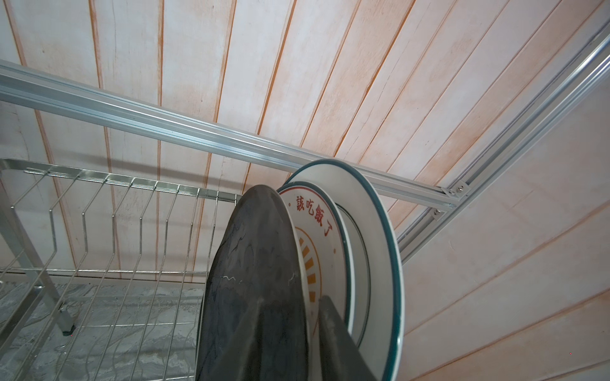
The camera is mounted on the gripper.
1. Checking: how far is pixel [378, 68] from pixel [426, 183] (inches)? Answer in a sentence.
The direct distance between pixel [378, 68] and pixel [426, 183] works out to 10.7 inches.
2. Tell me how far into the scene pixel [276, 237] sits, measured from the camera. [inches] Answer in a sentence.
The depth at pixel [276, 237] is 5.1 inches.
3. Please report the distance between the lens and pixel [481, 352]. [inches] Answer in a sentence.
From the lens, pixel [481, 352] is about 15.7 inches away.
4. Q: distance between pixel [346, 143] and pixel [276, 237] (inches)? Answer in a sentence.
Pixel [346, 143] and pixel [276, 237] are 11.4 inches apart.
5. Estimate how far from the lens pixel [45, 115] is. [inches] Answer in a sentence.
Looking through the camera, pixel [45, 115] is about 11.6 inches away.
